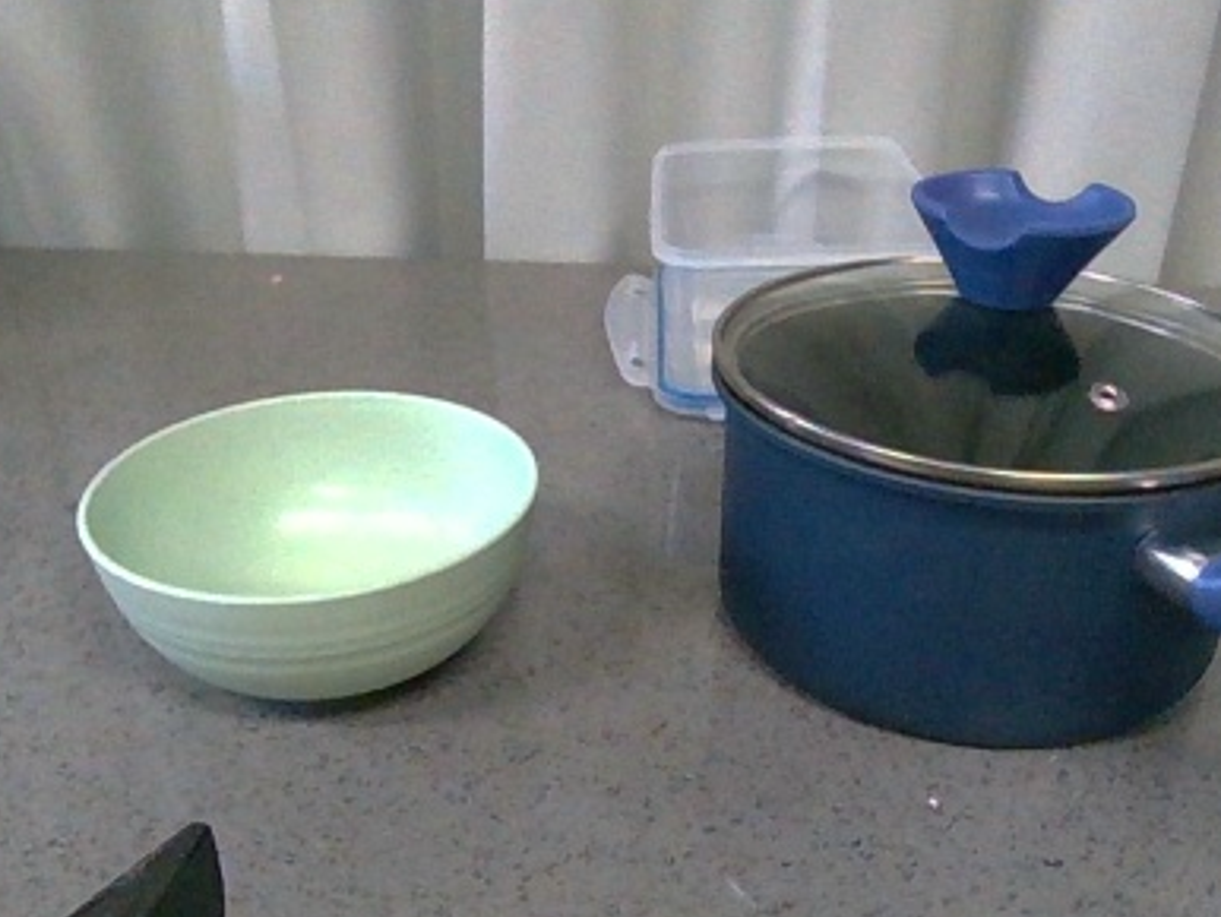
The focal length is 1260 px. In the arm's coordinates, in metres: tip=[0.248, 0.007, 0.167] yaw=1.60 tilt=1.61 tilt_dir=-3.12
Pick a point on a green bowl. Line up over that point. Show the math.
Green bowl: pixel (298, 545)
Going straight down, the gripper lands: below the image
Offset right in the image ≈ -0.117 m
Offset up in the image ≈ 0.302 m
Image right, in the arm's axes = (cos(yaw), sin(yaw)) = (cos(1.60), sin(1.60)) = (-0.029, 1.000)
Image up, in the arm's axes = (-sin(yaw), cos(yaw)) = (-1.000, -0.029)
Move = offset right × image right + offset up × image up = -0.117 × (-0.029, 1.000) + 0.302 × (-1.000, -0.029) = (-0.299, -0.126) m
Goal = tip + move = (0.248, 0.007) + (-0.299, -0.126) = (-0.051, -0.119) m
Distance to move = √((-0.299)² + (-0.126)²) = 0.324 m
Lined up before the move (within 0.02 m)? 0.324 ≥ 0.02, so no
